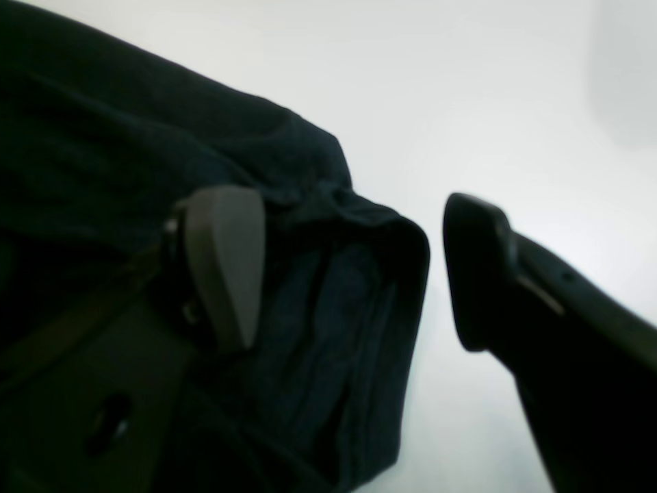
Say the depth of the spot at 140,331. 7 centimetres, roughly.
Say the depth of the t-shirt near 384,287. 16 centimetres, roughly.
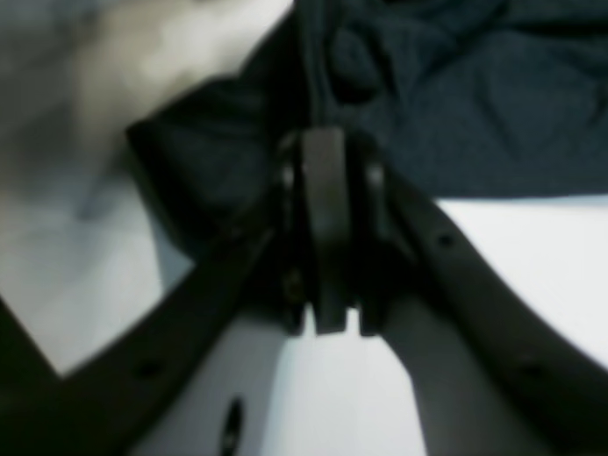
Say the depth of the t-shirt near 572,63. 24 centimetres, roughly.
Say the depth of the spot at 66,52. 22 centimetres, roughly.
